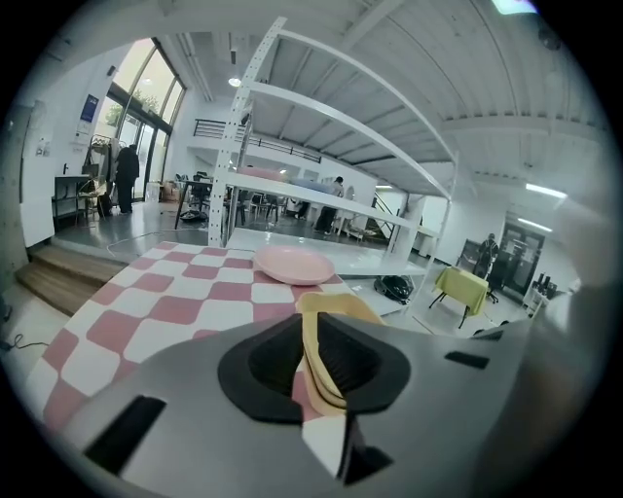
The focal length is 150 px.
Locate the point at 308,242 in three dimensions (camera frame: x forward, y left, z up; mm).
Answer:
(1229, 14, 17)

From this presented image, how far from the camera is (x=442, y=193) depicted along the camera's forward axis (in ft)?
3.66

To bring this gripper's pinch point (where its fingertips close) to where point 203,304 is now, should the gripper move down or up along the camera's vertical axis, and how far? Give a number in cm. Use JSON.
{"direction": "down", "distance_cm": 5.6}

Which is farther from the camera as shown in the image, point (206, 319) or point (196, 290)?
point (196, 290)

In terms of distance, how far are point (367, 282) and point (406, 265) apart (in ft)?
1.86

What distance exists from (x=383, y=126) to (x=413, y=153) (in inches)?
23.44

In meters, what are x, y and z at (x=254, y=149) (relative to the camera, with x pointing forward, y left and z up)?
(4.763, 2.068, 3.591)

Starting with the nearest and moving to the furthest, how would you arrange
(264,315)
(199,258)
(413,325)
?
(264,315) → (199,258) → (413,325)

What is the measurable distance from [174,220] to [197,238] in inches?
43.43

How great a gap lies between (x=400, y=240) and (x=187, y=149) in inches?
273.12

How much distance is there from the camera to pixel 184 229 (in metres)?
1.84

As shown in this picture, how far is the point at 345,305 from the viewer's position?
0.26 m

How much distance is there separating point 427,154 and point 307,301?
6.544 feet

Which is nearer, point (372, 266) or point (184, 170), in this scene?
point (372, 266)

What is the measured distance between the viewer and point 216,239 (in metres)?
0.58

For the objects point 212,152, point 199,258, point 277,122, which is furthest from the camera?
point 212,152

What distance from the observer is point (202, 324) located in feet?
0.60

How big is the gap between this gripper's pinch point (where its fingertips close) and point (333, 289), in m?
0.29

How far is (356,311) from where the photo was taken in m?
0.24

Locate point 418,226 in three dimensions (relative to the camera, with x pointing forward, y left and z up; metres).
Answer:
(1.080, -0.921, 0.158)

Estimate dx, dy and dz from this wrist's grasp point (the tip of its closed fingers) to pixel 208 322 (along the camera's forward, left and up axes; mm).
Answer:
(82, 169, -72)

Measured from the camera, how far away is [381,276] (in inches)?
65.24

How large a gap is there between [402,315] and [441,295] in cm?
85.5

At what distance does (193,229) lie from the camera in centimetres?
193.1

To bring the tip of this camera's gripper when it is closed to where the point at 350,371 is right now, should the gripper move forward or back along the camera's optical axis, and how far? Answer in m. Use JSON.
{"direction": "back", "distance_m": 0.044}

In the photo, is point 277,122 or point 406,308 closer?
point 277,122

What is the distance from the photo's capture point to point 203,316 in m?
0.20
